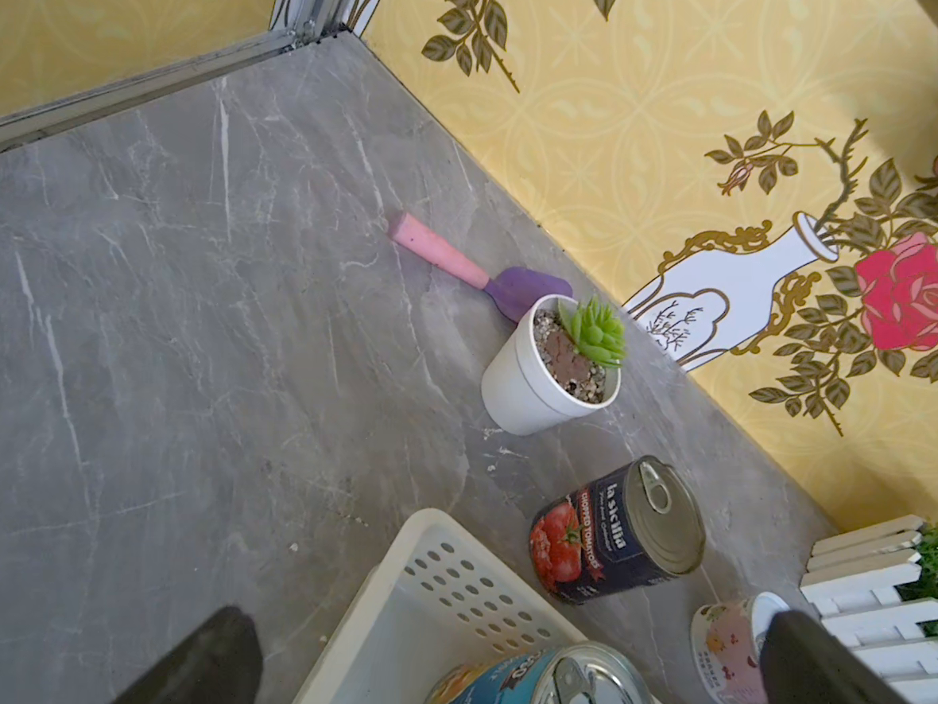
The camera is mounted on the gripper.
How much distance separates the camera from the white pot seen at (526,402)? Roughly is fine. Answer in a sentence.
From the viewpoint of this photo, the white pot seen at (526,402) is 41 cm away.
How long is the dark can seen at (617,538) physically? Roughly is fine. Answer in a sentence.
Taking its longest dimension, the dark can seen at (617,538) measures about 12 cm.
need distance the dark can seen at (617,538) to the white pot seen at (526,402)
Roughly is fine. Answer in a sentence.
The distance of the dark can seen at (617,538) from the white pot seen at (526,402) is about 11 cm.
